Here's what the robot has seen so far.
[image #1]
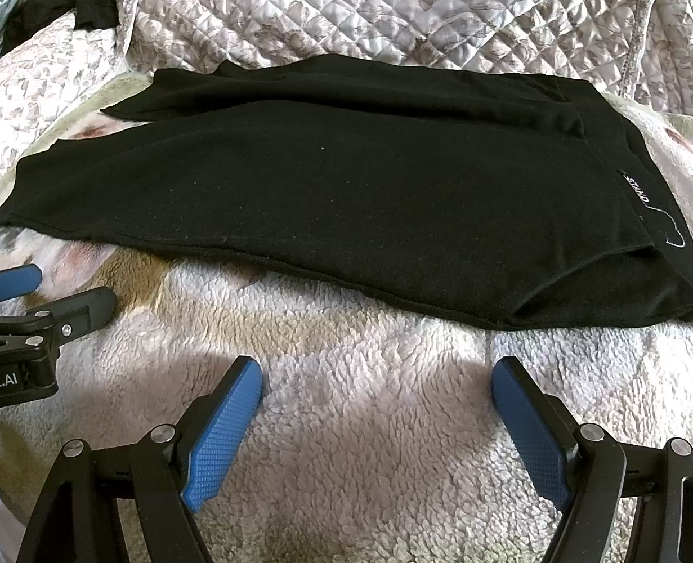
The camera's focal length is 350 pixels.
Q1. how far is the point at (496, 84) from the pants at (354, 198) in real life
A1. Looks like 249 millimeters.

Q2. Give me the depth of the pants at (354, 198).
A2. The camera is 167 millimeters from the pants at (354, 198).

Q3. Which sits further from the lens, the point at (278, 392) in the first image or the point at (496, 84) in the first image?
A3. My answer is the point at (496, 84) in the first image.

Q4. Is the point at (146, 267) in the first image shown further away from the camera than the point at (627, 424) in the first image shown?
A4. Yes

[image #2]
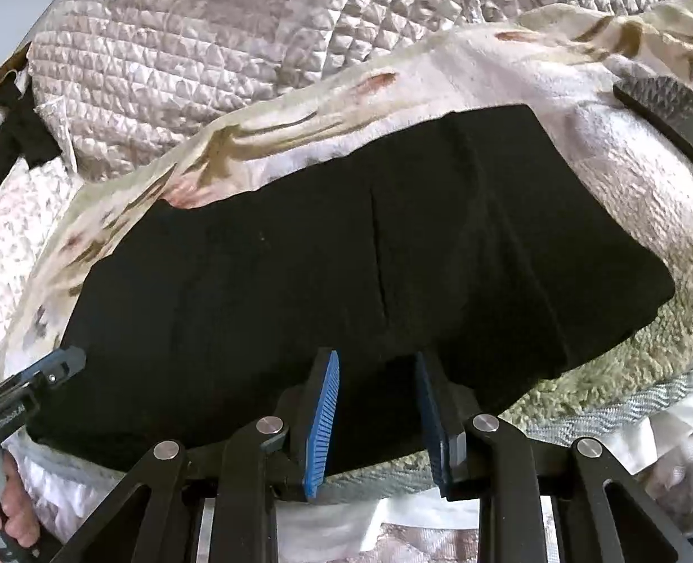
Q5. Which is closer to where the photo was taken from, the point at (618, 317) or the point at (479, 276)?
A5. The point at (618, 317), I think.

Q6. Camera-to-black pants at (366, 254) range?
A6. It's about 151 millimeters away.

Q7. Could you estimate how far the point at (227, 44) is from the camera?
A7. 422 millimeters, roughly.

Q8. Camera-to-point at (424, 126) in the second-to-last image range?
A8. Approximately 226 millimeters.

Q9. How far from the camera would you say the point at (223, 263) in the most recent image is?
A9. I'd estimate 198 millimeters.

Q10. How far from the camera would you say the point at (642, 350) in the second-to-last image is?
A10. Around 103 millimeters.

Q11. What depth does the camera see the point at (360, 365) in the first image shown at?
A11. About 115 millimeters from the camera.

